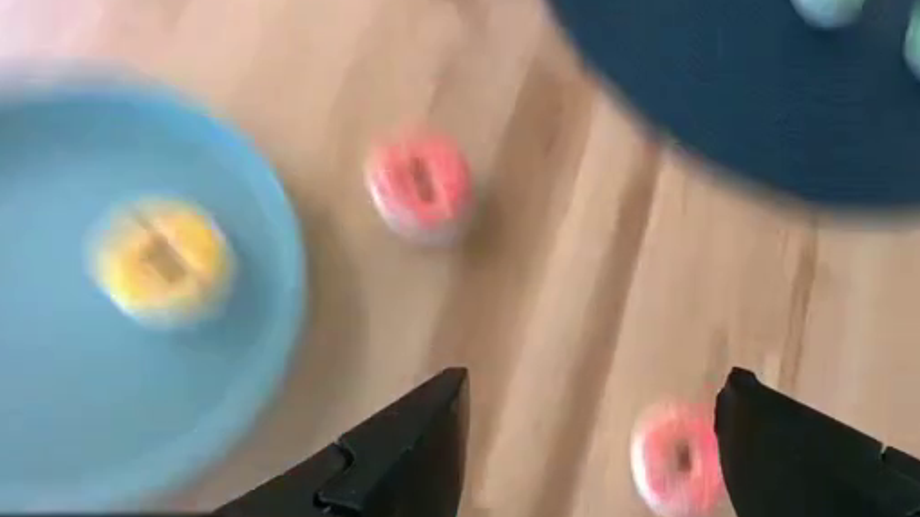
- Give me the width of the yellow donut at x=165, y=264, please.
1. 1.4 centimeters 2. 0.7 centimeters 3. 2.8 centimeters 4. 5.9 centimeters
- 4
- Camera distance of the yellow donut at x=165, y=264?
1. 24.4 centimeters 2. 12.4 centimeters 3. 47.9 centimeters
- 1
